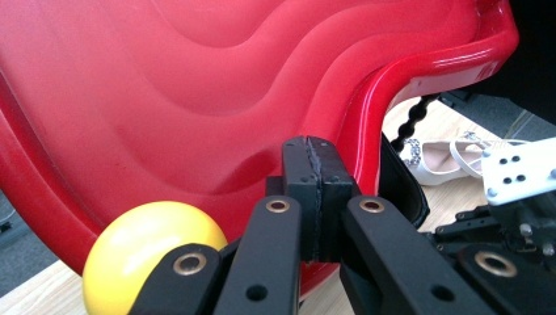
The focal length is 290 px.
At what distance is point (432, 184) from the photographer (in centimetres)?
45.4

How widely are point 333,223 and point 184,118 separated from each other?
80 millimetres

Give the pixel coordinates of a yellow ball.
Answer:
(147, 252)

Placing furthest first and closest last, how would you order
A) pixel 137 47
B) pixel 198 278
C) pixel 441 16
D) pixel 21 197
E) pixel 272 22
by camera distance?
1. pixel 441 16
2. pixel 272 22
3. pixel 137 47
4. pixel 21 197
5. pixel 198 278

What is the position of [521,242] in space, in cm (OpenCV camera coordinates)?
(17.1, 5.9, 19.8)

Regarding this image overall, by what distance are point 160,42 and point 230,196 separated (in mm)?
73

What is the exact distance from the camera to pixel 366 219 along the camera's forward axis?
6.7cm

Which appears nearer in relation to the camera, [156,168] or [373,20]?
[156,168]

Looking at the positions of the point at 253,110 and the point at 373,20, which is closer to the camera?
the point at 253,110

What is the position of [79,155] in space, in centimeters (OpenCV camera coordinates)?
(-7.8, -0.1, 11.0)

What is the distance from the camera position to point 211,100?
129 millimetres

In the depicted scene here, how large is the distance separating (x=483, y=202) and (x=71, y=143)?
0.535 m

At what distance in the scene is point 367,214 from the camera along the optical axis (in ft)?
0.225

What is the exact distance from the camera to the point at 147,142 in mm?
120

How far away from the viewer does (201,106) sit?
0.417 feet

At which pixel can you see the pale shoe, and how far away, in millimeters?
(445, 160), 470 millimeters

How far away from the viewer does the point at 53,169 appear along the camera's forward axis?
10.4 cm

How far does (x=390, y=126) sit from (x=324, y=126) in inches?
17.72

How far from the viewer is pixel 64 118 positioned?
108 mm
